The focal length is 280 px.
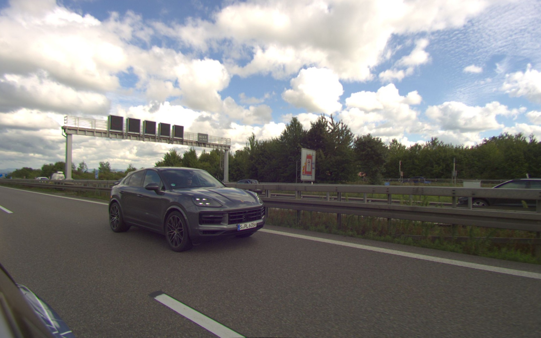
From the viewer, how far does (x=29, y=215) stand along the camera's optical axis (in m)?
10.5

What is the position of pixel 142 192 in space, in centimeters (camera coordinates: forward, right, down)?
(702, -310, 60)

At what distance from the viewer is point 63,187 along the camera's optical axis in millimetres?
24700

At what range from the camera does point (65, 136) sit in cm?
2814

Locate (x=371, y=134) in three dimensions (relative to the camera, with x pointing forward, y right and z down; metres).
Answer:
(32.85, 12.25, -3.79)

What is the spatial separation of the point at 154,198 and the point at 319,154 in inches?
1203

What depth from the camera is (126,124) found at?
31.7 m

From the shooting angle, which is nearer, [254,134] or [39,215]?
[39,215]

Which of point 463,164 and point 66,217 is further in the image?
point 463,164

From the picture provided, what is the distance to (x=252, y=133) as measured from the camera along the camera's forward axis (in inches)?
1985

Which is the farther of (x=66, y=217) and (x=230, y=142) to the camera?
(x=230, y=142)

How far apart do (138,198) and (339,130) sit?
32.6m

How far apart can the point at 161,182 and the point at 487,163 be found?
5274 cm

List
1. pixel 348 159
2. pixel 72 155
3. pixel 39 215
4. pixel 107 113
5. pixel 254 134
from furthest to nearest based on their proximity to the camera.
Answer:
pixel 254 134 > pixel 348 159 > pixel 107 113 > pixel 72 155 > pixel 39 215

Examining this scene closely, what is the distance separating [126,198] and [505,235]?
27.4ft

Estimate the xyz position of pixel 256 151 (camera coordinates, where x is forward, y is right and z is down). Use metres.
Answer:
(47.58, -1.70, -2.71)

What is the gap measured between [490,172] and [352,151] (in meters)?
24.5

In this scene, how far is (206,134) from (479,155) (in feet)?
146

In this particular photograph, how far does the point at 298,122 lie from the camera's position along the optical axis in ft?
131

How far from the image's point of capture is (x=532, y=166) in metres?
38.7

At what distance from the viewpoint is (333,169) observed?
35.0m

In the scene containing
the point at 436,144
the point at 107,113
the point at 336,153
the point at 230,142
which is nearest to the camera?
the point at 107,113

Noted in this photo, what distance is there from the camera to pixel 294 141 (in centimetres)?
3906
